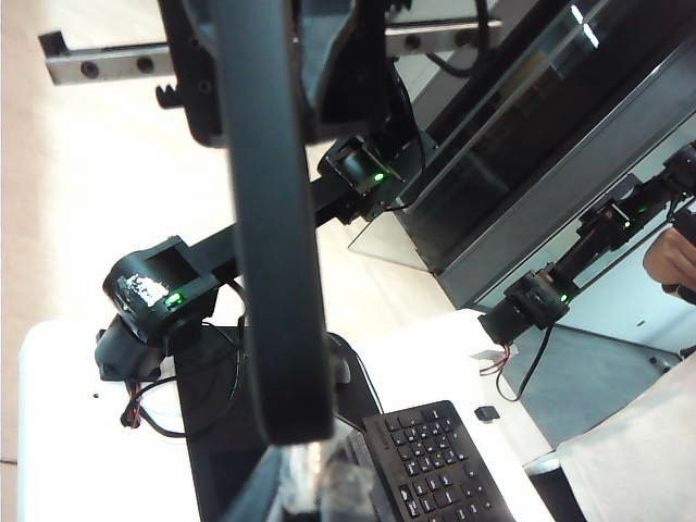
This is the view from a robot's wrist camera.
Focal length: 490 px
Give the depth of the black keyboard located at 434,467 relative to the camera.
0.612 m
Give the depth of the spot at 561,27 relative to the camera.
2.842 m
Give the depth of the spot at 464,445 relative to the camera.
0.657 m
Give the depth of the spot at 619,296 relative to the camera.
4.033 m
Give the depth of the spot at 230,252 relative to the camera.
0.446 m
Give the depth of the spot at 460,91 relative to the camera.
3.129 m
